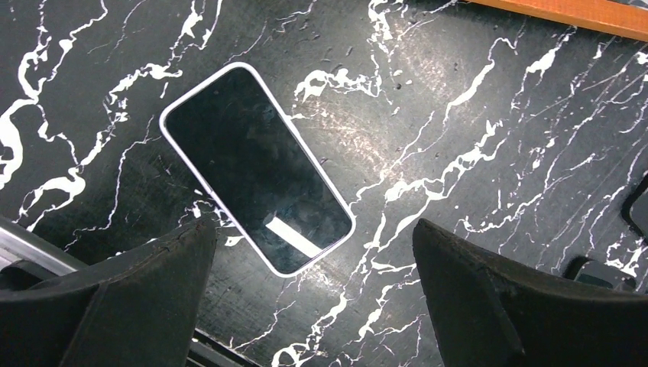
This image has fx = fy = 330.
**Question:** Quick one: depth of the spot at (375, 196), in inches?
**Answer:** 10.5 in

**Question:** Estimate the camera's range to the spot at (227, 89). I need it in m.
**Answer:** 0.221 m

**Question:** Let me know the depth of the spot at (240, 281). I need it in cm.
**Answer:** 26.0 cm

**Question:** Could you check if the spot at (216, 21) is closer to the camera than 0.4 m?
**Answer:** yep

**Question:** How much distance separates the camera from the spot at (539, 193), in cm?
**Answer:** 29.2 cm

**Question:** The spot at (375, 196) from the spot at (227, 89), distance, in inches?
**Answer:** 5.4 in

